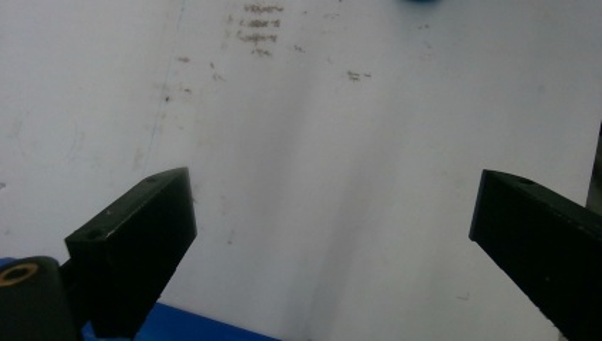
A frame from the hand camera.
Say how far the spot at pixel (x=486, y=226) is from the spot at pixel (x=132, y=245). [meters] 0.092 m
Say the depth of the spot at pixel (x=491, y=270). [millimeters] 201 mm
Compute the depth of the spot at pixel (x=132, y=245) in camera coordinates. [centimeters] 7.0 cm
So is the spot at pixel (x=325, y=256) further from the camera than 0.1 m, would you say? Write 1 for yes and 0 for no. 1
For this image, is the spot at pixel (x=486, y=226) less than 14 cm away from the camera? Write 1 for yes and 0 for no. 1
